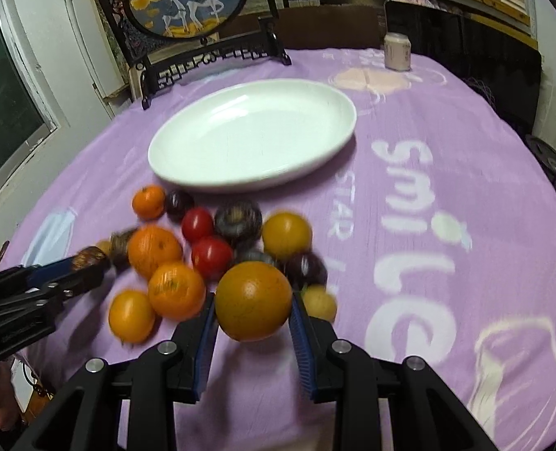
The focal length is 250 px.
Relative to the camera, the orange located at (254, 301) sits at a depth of 3.8 inches.
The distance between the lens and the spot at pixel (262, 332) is 3.9 inches.
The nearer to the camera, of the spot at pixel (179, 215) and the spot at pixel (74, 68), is the spot at pixel (179, 215).
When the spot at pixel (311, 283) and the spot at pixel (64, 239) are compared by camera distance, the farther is the spot at pixel (64, 239).
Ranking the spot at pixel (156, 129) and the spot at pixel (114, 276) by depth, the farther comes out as the spot at pixel (156, 129).
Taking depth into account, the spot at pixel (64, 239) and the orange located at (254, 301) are 11.7 inches apart.
